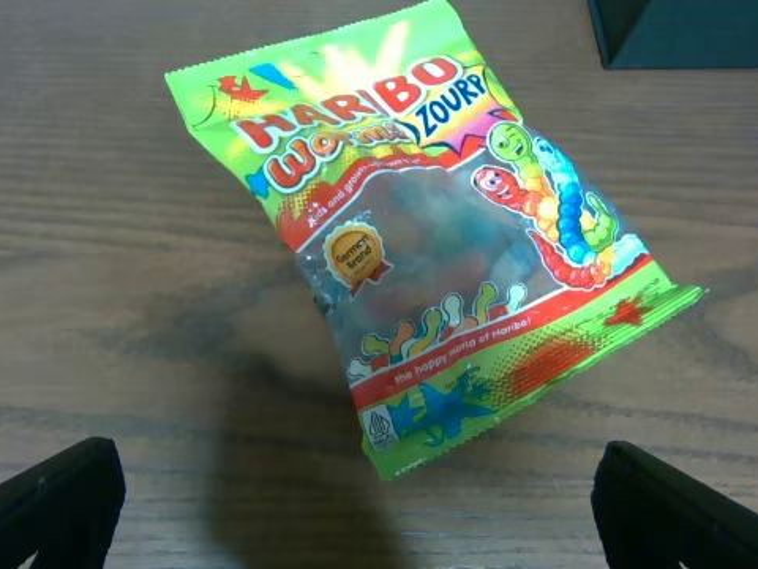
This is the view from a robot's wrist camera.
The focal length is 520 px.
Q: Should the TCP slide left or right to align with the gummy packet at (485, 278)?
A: Right
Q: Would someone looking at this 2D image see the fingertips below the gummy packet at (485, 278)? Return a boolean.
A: True
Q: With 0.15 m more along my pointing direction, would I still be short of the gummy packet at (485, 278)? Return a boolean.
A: False
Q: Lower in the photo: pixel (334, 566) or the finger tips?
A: Pixel (334, 566)
